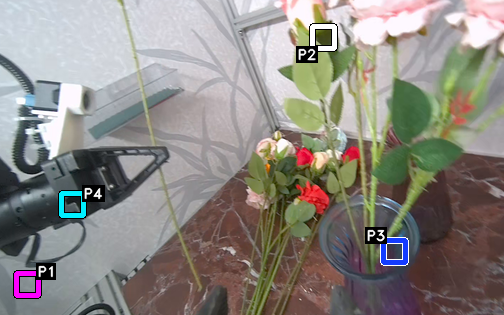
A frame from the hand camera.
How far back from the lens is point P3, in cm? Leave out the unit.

25.0

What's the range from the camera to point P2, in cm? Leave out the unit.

27.5

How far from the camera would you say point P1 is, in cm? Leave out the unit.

64.1

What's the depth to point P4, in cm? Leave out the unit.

26.2

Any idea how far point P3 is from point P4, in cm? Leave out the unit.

34.2

